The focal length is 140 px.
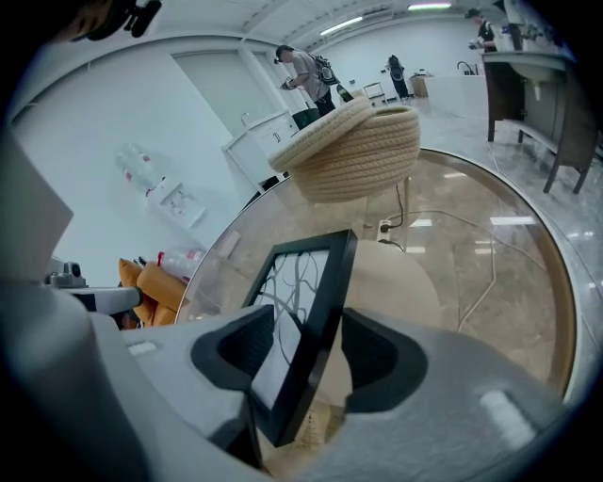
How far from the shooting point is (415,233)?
1.843 ft

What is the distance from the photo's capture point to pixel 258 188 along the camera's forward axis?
182.7 cm

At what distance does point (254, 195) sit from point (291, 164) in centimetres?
186.6

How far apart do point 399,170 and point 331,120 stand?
0.101m

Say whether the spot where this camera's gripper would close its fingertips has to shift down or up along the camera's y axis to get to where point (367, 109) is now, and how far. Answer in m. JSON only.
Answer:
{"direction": "up", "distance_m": 0.175}

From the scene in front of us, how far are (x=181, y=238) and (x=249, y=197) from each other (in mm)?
960

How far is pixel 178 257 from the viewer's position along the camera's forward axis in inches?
36.09

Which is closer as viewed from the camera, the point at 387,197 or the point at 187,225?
the point at 387,197

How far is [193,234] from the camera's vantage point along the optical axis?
992mm

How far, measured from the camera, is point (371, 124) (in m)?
0.110

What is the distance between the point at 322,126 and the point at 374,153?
0.211 feet

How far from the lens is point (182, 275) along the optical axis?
93.4cm

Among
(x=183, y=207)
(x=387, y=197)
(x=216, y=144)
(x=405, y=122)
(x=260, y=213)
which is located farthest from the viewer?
(x=216, y=144)

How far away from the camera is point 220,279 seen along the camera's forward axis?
1.178 ft

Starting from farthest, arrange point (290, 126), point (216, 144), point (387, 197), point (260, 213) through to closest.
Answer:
point (290, 126) → point (216, 144) → point (387, 197) → point (260, 213)

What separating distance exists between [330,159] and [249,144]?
159.8cm

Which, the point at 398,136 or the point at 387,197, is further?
the point at 387,197

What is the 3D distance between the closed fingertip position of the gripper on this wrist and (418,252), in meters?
0.637

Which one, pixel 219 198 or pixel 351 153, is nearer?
pixel 351 153

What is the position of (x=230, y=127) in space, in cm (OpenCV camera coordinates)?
(-103.0, -154.2, 159.2)

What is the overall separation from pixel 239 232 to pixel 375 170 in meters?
0.379

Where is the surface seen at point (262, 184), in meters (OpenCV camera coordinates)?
(-0.575, -0.740, 1.894)

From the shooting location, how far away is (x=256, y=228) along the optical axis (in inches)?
16.63

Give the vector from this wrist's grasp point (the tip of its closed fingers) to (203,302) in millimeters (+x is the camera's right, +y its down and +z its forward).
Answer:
(-250, 116, 196)

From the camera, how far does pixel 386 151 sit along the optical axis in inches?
5.08

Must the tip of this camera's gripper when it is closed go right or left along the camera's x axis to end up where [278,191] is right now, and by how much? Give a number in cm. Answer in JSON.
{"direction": "left", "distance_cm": 6.7}

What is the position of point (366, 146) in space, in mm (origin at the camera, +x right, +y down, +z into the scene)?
(66, -94, 127)
